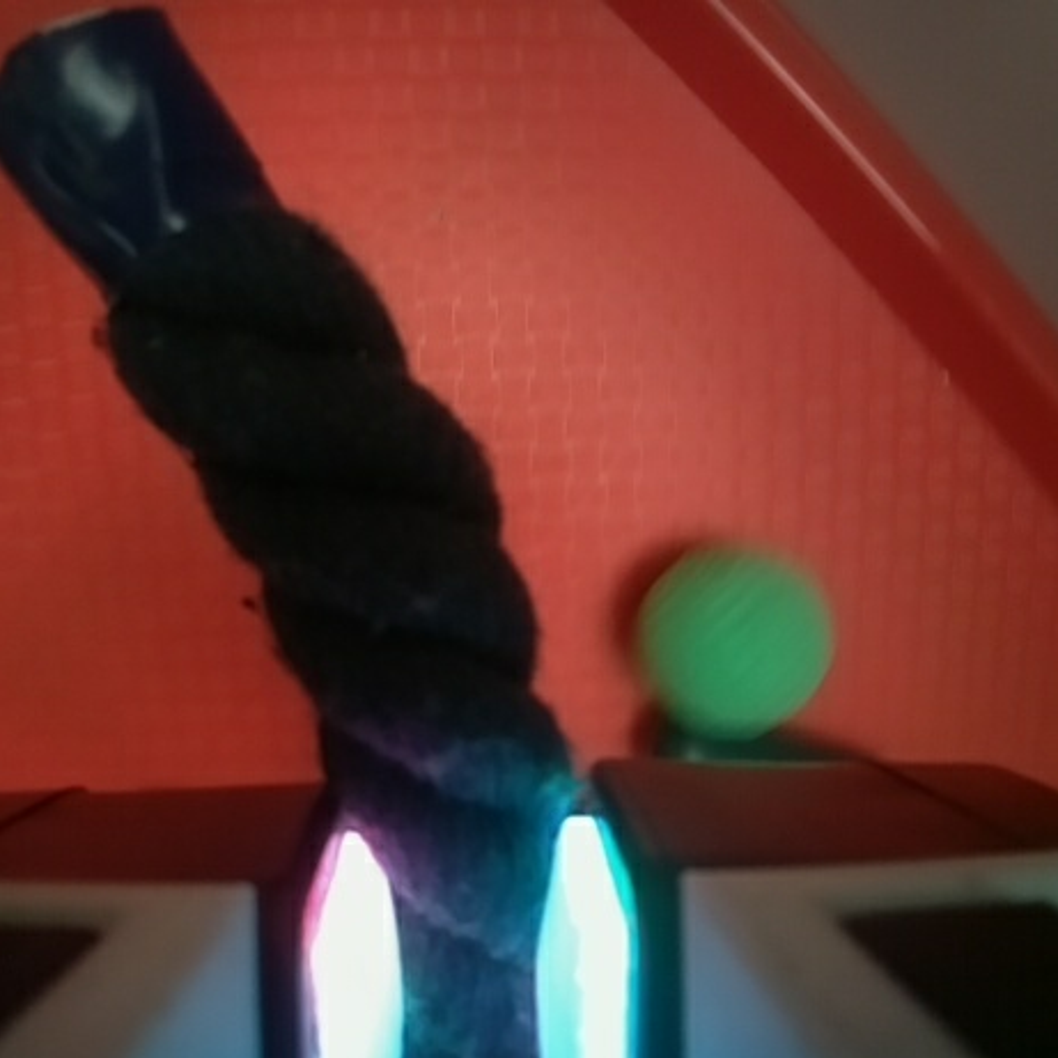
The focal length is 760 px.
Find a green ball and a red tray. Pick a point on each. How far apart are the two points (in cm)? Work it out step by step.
Green ball: at (733, 625), depth ≈ 18.6 cm
Red tray: at (708, 315), depth ≈ 17.7 cm
Gap in the image plane ≈ 7.4 cm
Depth gap = 18.6 - 17.7 = 0.9 cm
Total distance = √(gap in the image plane² + depth gap²) = √(7.4² + 0.9²) = 7.5 cm
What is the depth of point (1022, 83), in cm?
16.9
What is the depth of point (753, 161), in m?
0.171
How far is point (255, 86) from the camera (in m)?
0.164
